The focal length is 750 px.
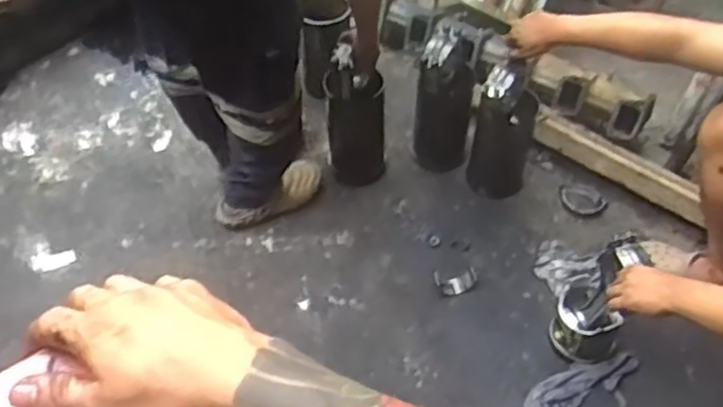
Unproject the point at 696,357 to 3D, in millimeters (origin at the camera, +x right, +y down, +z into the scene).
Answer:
(697, 322, 1522)

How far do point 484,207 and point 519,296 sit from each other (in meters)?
0.261

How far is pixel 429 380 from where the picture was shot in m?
1.529

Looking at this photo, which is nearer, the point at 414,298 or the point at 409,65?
the point at 414,298

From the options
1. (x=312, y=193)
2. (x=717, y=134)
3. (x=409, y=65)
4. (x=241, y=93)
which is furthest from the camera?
(x=409, y=65)

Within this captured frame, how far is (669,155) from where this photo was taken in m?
1.834

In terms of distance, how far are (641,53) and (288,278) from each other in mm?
887

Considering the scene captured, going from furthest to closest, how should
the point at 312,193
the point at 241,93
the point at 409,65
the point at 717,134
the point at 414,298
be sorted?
the point at 409,65 → the point at 312,193 → the point at 414,298 → the point at 241,93 → the point at 717,134

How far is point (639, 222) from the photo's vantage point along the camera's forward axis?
1.743 metres

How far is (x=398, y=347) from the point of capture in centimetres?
157.2

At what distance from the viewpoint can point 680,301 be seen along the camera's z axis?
3.543ft

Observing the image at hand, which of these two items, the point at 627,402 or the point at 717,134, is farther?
the point at 627,402

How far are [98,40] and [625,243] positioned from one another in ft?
5.086

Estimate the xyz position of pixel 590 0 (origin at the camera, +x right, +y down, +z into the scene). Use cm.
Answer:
(71.4, -63.5, 227.7)

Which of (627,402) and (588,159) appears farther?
(588,159)

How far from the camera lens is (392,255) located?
1702 mm

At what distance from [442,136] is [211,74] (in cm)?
63.0

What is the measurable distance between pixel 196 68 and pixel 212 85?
4.5 centimetres

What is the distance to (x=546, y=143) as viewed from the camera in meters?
1.839

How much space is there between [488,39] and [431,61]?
383mm

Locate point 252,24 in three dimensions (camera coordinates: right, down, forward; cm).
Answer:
(-19.1, -31.6, 134.1)

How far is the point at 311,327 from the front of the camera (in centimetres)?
159.7

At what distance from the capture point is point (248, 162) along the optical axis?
1652 millimetres
